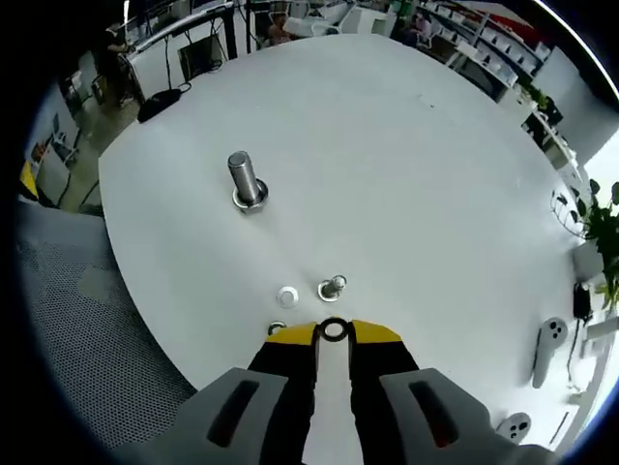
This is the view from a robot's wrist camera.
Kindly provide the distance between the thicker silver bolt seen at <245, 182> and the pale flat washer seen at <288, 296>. About 0.107 meters
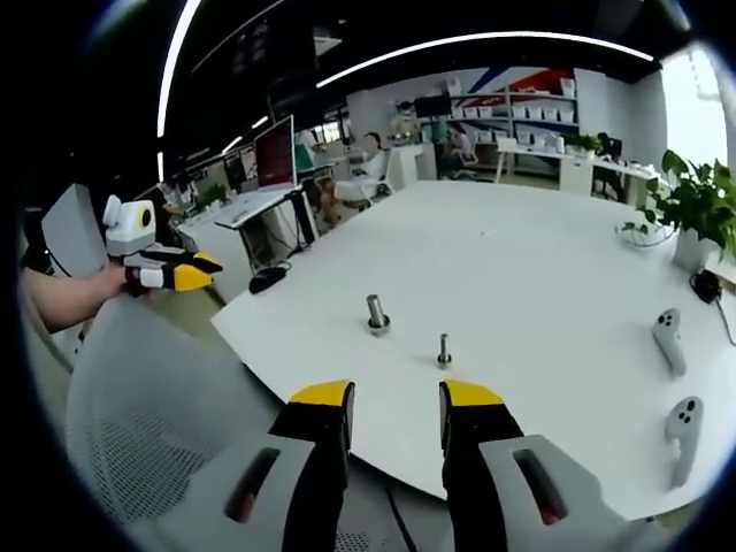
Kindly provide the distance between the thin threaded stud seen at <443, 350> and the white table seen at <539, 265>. About 0.329 meters
